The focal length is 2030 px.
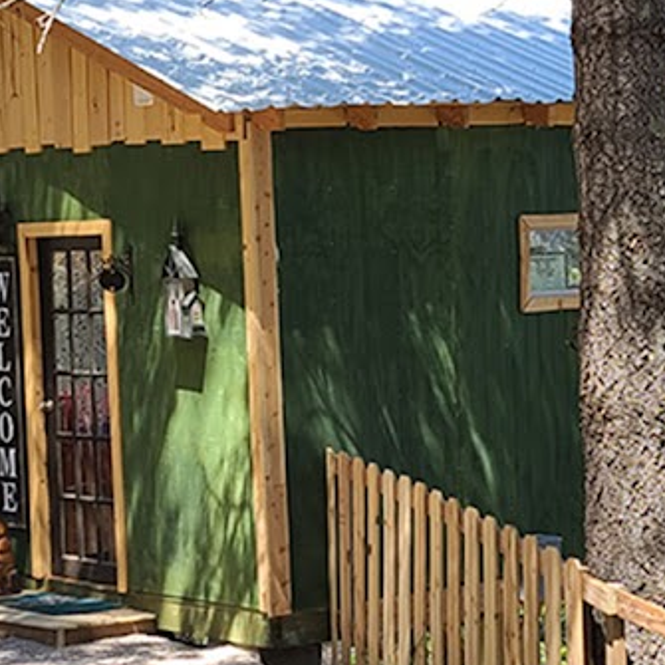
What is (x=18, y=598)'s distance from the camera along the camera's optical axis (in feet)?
38.4

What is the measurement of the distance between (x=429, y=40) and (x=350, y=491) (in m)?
3.14

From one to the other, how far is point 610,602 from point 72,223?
193 inches

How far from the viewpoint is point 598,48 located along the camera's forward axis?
799 cm

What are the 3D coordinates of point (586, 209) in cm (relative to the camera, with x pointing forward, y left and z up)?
(811, -101, 49)

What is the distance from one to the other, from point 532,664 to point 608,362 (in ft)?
4.17

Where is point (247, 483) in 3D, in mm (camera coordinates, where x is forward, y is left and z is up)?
(10348, 435, -766)

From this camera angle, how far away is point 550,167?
11630mm

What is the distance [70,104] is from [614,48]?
14.0ft

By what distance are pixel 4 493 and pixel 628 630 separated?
198 inches

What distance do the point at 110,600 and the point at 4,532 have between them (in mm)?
956

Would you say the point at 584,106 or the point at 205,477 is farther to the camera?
the point at 205,477

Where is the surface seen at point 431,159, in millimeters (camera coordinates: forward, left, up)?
(11004, -539, 938)

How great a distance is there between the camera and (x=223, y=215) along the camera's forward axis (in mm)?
10397

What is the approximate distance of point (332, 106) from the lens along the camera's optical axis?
10148 millimetres

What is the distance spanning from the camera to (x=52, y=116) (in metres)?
11.5

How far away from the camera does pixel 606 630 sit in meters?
7.79

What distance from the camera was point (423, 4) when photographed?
1282cm

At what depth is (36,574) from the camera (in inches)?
468

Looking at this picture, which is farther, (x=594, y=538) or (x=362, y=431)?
(x=362, y=431)
